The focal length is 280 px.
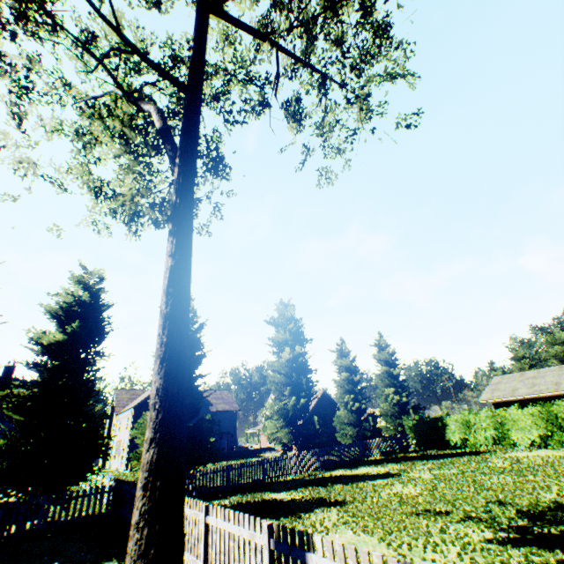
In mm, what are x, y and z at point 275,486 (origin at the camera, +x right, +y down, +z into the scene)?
(-369, 11443, 15750)

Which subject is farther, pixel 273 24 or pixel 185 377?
pixel 273 24

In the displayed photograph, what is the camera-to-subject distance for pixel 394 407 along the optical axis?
30.7m

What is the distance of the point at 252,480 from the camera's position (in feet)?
53.1

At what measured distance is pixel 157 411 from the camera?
470 centimetres

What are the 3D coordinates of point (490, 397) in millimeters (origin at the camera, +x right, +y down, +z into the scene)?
(18523, 10299, 25062)

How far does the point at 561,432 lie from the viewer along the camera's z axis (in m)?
20.5

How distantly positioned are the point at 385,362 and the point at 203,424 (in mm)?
23774

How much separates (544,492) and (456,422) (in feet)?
55.4

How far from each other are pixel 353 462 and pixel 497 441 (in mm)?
11395

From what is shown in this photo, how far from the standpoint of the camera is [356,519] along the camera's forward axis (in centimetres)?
909

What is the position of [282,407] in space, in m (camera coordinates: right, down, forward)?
(0.03, 9.87, 22.17)

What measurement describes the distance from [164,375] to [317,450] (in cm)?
1888

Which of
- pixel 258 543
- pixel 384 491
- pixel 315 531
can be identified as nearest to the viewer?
pixel 258 543

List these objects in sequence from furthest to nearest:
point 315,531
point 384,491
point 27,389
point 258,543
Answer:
point 27,389
point 384,491
point 315,531
point 258,543

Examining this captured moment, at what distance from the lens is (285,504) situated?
460 inches

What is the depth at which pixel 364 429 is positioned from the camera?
25891 millimetres

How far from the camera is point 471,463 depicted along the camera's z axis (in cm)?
1667

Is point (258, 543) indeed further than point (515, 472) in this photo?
No

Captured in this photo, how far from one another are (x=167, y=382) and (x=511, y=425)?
27.4m

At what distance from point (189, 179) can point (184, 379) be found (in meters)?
4.63

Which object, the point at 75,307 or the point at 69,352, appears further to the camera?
the point at 75,307

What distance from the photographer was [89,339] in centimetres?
1523
